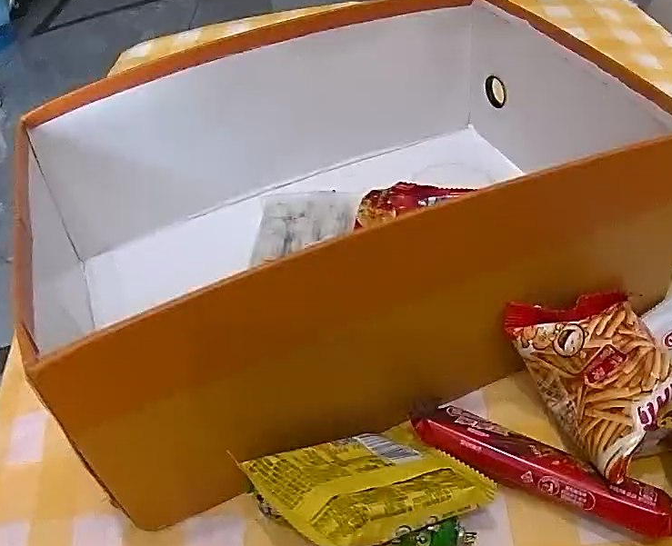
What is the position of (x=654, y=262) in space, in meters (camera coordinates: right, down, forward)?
(0.153, -0.010, 0.307)

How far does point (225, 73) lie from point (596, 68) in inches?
8.14

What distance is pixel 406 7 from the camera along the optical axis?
0.407 meters

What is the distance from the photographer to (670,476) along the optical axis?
26.0 centimetres

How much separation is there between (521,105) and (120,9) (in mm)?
2138

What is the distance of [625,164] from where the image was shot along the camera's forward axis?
0.844 feet

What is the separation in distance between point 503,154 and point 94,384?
1.071 ft

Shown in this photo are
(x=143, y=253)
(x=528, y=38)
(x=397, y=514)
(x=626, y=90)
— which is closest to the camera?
(x=397, y=514)

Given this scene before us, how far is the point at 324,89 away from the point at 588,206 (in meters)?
0.212

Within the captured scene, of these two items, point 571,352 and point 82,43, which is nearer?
point 571,352

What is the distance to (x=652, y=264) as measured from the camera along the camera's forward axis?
30.7 centimetres

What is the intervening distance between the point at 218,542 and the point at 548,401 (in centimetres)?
15.8

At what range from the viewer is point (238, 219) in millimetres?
430

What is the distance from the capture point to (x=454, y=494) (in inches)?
9.44

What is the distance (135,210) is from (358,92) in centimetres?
15.7

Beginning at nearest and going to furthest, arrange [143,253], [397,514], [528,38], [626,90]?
[397,514] → [626,90] → [528,38] → [143,253]

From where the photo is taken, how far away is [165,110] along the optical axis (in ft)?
1.267

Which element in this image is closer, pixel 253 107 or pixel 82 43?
pixel 253 107

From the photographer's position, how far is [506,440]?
26.6 centimetres

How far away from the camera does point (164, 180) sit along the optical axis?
16.29 inches

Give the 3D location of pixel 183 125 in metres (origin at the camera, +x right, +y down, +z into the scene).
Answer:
(-0.093, -0.090, 0.398)

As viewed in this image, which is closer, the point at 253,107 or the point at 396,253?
the point at 396,253

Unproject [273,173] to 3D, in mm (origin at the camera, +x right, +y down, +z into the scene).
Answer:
(-42, -65, 443)
